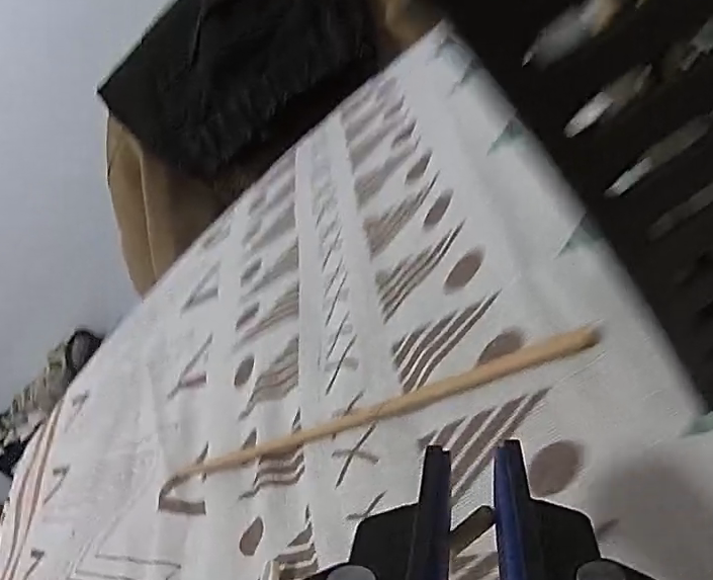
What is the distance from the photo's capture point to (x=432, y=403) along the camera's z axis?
7.91 inches

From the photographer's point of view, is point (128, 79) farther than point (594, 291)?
Yes

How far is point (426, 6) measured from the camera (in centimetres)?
7.8

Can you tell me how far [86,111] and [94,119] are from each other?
3.4 cm

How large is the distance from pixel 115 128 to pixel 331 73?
0.255m

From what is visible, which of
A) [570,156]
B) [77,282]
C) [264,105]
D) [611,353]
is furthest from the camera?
[77,282]

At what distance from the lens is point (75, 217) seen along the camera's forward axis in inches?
67.61

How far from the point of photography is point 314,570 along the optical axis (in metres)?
0.192

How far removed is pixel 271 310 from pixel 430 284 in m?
0.115

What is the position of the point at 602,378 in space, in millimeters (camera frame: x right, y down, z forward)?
(68, 25, 161)

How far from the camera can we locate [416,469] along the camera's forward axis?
0.617 ft

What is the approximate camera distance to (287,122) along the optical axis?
546 mm

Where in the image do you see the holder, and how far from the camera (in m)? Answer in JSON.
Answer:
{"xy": [658, 134], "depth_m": 0.088}

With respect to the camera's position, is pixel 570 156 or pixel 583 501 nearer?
pixel 570 156

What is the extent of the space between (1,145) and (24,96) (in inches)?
6.42

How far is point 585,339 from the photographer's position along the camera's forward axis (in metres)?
0.172

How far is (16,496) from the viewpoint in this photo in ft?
1.661

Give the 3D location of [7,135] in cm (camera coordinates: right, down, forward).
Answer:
(-102.0, -43.5, 154.7)
